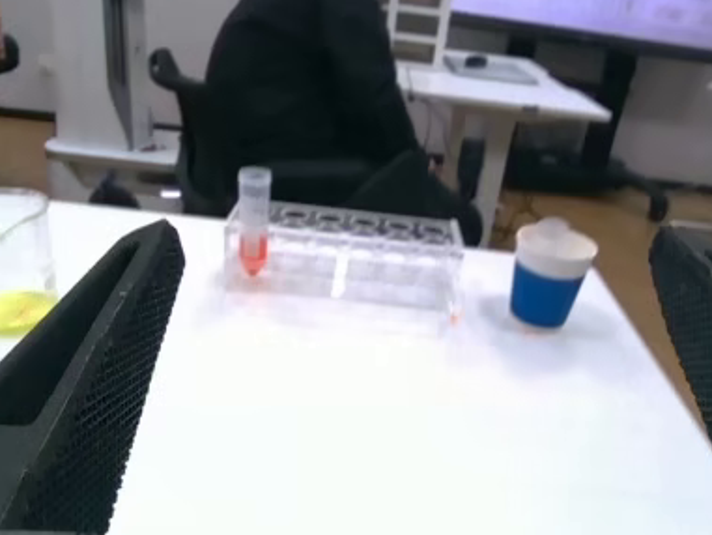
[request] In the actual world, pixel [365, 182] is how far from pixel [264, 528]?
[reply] roughly 35.9 in
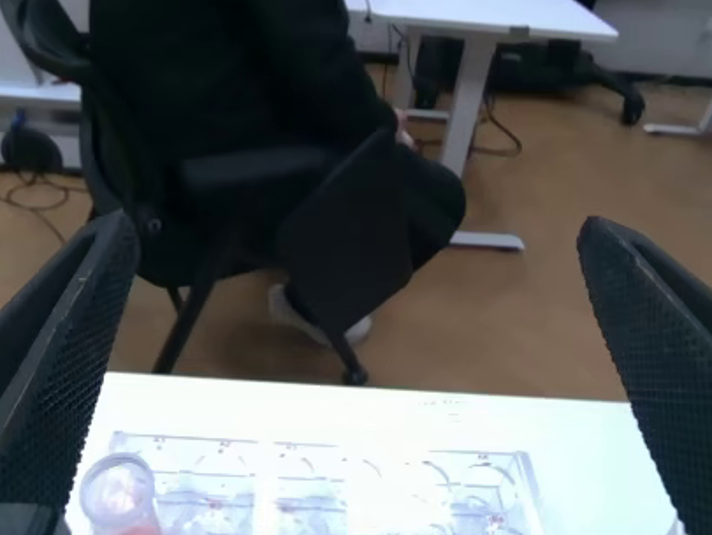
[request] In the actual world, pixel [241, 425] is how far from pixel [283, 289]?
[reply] roughly 38.4 in
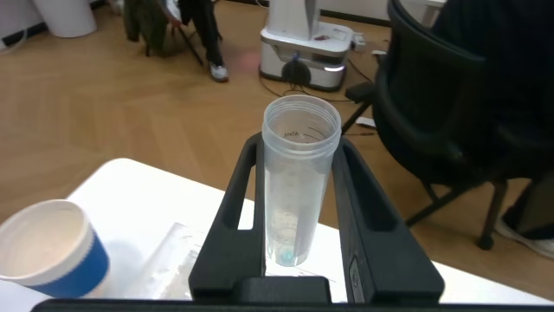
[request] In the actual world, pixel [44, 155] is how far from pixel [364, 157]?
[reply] roughly 64.0 in
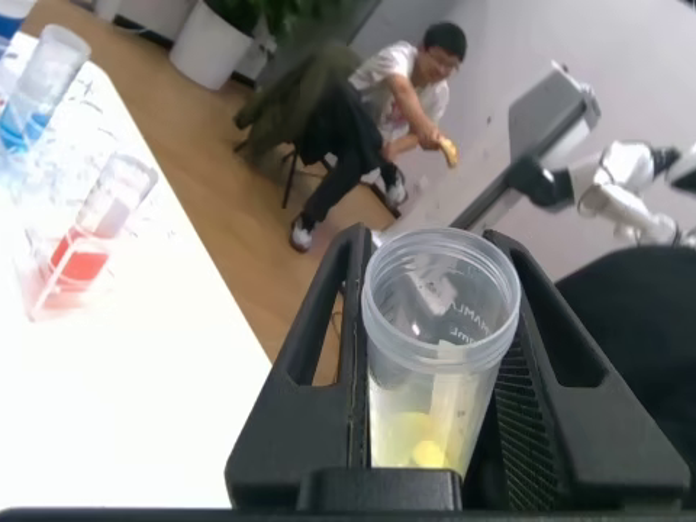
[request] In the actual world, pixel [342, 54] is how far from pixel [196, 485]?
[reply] roughly 89.3 in
